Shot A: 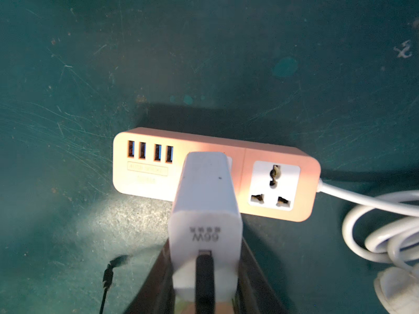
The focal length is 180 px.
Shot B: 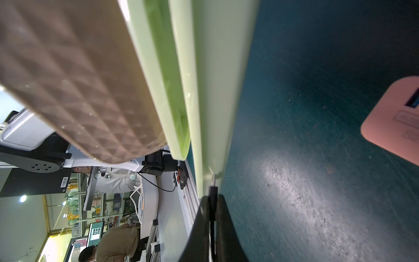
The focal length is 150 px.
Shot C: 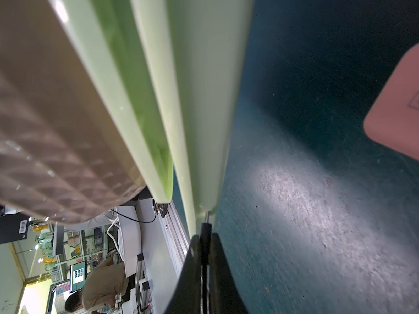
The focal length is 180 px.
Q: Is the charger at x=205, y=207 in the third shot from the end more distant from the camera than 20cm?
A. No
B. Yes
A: A
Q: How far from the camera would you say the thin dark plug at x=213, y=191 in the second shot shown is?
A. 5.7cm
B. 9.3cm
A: B
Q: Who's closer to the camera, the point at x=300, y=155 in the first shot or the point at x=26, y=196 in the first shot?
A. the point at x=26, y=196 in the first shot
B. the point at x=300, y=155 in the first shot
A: B
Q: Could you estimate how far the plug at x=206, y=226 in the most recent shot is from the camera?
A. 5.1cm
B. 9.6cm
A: B
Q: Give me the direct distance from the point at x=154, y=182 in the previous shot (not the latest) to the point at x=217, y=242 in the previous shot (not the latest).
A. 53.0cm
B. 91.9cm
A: B
